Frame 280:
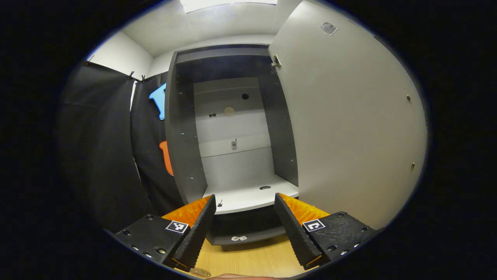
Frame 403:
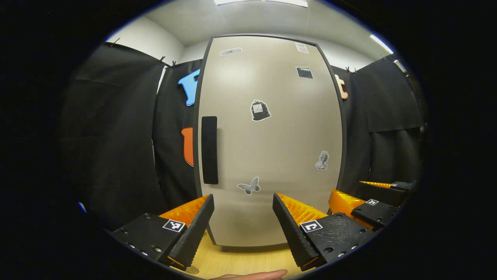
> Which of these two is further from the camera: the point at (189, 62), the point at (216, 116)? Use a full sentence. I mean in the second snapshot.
Between the point at (189, 62) and the point at (216, 116), the one lying at greater depth is the point at (189, 62).
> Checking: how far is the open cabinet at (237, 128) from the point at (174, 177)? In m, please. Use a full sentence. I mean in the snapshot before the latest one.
From the open cabinet at (237, 128) to the point at (174, 177) it is 0.387 m.
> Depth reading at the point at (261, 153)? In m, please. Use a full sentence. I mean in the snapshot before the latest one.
The camera sees the point at (261, 153) at a depth of 0.604 m.
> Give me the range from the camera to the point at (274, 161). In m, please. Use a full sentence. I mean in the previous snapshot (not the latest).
Measured from the camera, the point at (274, 161) is 0.585 m away.
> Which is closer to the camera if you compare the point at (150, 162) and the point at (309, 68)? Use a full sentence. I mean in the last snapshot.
Between the point at (150, 162) and the point at (309, 68), the one more in the foreground is the point at (309, 68).
